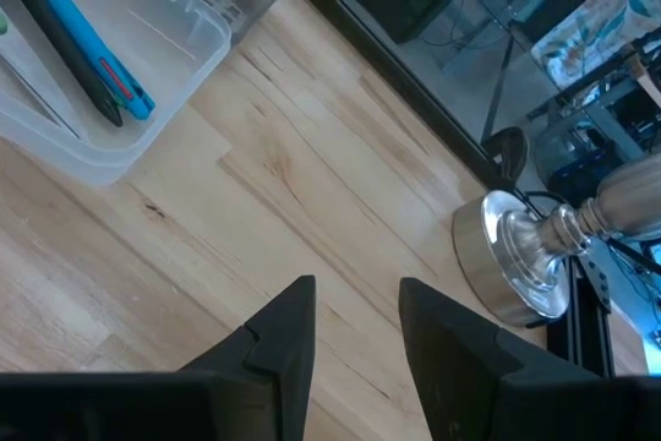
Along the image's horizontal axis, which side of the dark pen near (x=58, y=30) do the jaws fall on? Right
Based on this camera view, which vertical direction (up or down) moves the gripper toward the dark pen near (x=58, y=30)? Up
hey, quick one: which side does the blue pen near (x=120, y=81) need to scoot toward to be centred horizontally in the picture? Right
